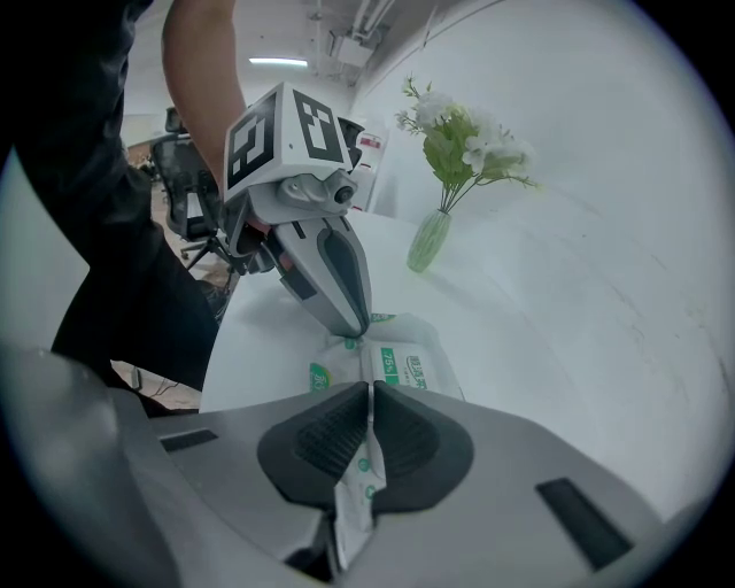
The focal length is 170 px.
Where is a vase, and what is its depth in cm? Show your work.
Location: (430, 238)
Endpoints: (415, 234), (440, 247)
Size in the image = sqrt((440 - 415)^2 + (247 - 234)^2) = 28 px
True size: about 5.6 cm
Distance from the camera = focal length * true size / size in the image = 170 * 5.6 / 28 = 34.0 cm
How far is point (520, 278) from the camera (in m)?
0.396
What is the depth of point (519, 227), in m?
0.392
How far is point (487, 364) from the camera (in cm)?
23.0
